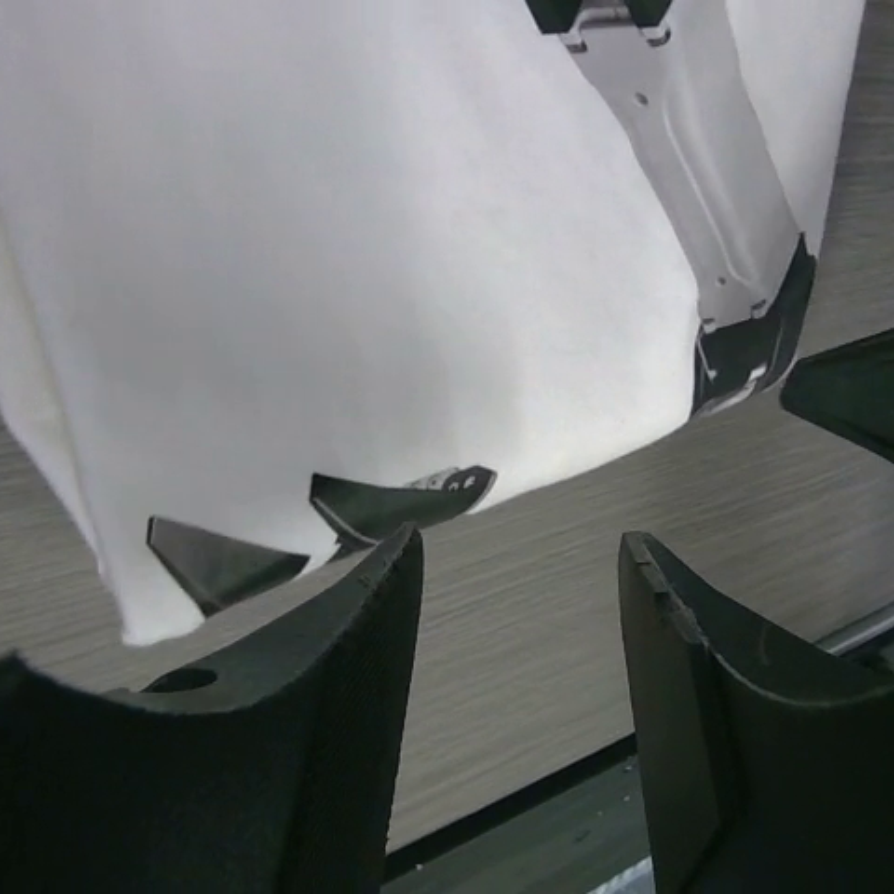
[request] Is the white t-shirt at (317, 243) right of the gripper or left of it?
[reply] left
[request] How far is it, along the gripper's heading, from the fingertips to the white t-shirt? [metres]
[reply] approximately 0.040 m
